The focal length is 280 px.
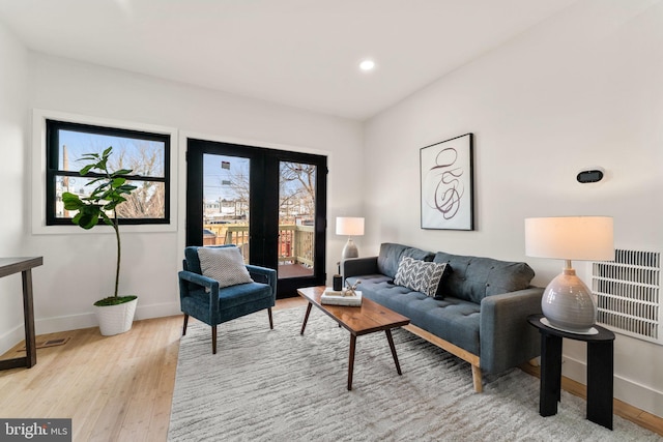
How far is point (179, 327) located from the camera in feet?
9.49

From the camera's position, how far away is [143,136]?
3.16 m

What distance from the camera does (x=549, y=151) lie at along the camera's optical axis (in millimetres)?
2215

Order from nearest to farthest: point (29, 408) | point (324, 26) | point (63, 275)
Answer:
point (29, 408) → point (324, 26) → point (63, 275)

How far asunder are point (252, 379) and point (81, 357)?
4.97 feet

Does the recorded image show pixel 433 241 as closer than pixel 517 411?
No

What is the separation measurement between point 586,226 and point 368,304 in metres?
1.50

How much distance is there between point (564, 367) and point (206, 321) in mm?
2823

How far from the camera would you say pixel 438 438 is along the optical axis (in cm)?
146

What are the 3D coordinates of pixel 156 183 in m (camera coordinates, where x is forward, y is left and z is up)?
(3.24, 2.05, 0.44)

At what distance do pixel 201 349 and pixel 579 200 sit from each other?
323cm

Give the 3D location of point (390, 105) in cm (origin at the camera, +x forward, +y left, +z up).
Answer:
(388, -82, 163)

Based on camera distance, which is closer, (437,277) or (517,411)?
(517,411)

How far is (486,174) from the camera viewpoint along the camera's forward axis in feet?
8.84

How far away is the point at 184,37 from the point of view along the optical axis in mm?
2486

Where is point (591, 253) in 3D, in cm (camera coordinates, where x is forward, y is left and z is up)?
(150, -141, -17)

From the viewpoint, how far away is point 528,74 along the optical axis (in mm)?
2350

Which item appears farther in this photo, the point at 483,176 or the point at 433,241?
the point at 433,241

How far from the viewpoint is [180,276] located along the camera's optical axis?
254 centimetres

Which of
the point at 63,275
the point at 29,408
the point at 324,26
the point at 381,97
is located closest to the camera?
the point at 29,408

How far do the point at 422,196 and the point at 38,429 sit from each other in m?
3.59

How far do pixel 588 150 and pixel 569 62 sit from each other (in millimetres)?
706

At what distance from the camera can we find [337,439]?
1443mm
